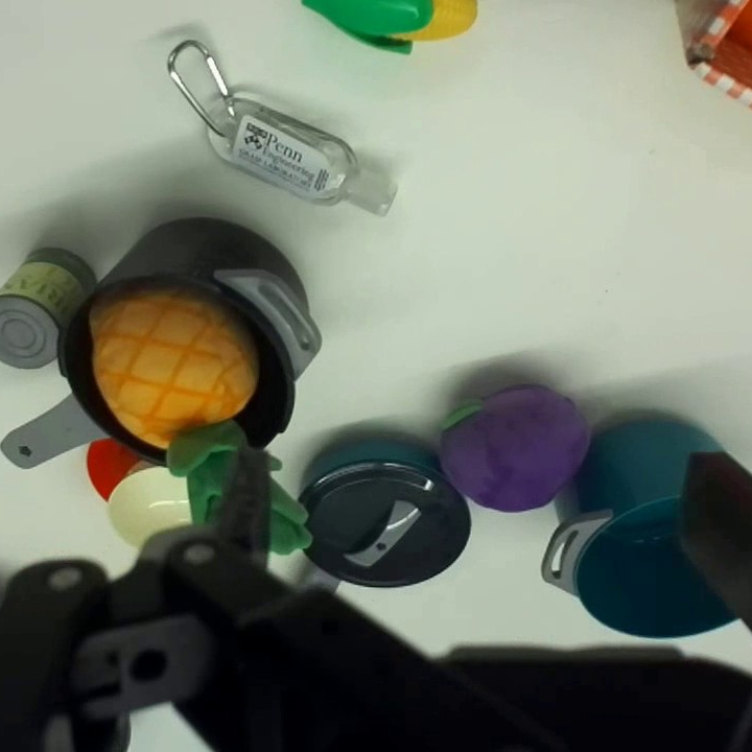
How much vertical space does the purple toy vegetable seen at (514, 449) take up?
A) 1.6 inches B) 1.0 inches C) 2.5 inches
C
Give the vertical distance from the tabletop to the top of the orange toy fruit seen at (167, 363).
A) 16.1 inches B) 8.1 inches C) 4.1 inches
C
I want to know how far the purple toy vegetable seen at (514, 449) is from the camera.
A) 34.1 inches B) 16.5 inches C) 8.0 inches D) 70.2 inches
B
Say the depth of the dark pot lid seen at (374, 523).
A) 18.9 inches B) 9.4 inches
A
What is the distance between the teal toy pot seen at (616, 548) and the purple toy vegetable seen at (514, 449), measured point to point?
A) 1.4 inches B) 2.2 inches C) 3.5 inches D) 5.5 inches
D
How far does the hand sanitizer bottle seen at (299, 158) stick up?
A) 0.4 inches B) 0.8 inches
B
